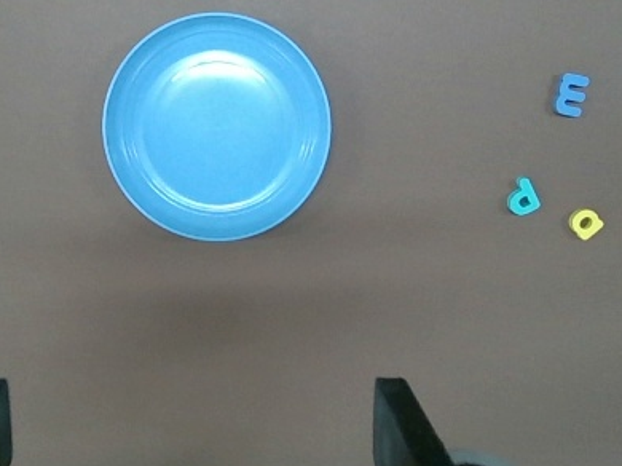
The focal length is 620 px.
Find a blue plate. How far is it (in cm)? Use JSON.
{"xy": [216, 107], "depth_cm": 54.9}
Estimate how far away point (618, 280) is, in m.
0.566
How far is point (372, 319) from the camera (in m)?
0.571
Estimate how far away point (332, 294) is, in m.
0.569
